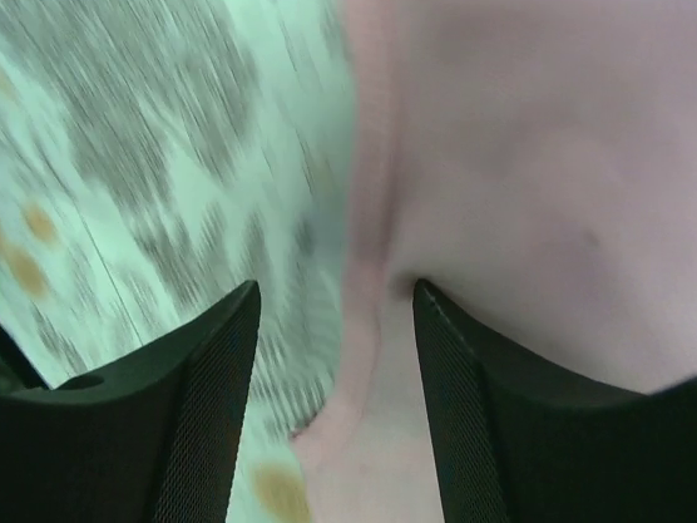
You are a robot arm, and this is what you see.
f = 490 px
> in the frame, does the pink cloth at <547, 172> sit left or right of the pink hem?
right
> relative to the pink cloth at <547, 172>, is the pink hem down or up in the photo
down
> hey, quick one: if someone slid the pink cloth at <547, 172> over to the pink hem, would it be getting closer to the camera or farther from it?
farther
